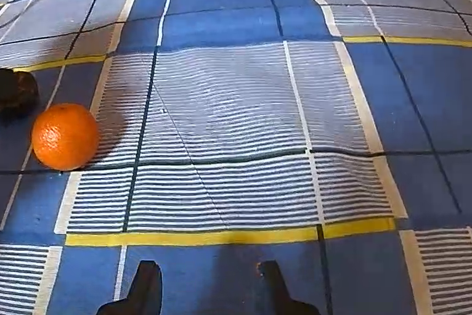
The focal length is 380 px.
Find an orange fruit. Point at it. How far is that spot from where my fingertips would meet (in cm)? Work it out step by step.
Where the fingertips would meet: at (210, 274), depth ≈ 12.9 cm
Orange fruit: at (63, 133), depth ≈ 19.6 cm
Ahead = object depth − fingertip depth = 19.6 − 12.9 = 6.7 cm
Right of the fingertips ≈ -8.0 cm
Down from the fingertips ≈ -5.7 cm
Straight-line distance = √(ahead² + right² + down²) = √(6.7² + (-8.0)² + (-5.7)²) = 11.9 cm
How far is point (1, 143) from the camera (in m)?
0.238
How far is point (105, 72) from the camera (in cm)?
26.9
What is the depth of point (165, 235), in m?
0.181
